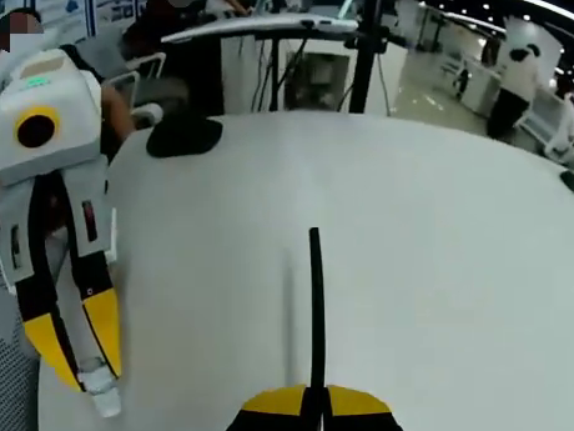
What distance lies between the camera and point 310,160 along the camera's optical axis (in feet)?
0.936

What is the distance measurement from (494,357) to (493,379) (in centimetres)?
1.8

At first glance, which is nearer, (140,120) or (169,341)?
(169,341)

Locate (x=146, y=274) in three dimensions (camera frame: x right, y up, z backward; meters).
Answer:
(-0.109, -0.041, -0.179)

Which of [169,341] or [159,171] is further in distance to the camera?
[159,171]

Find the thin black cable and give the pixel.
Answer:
(315, 302)

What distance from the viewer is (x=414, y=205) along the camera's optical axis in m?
0.243

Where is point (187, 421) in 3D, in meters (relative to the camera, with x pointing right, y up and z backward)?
(-0.060, -0.113, -0.109)

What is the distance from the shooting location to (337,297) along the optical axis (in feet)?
0.560

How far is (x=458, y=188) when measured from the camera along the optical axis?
27.5 centimetres

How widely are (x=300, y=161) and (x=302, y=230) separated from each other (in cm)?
10.0

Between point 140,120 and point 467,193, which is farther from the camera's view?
point 140,120

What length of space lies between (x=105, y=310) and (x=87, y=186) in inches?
2.89

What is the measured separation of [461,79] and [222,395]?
14.596ft

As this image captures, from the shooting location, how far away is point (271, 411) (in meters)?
0.068

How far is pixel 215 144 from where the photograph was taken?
30.2 centimetres

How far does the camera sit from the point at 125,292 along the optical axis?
166mm

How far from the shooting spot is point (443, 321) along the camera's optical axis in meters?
0.156
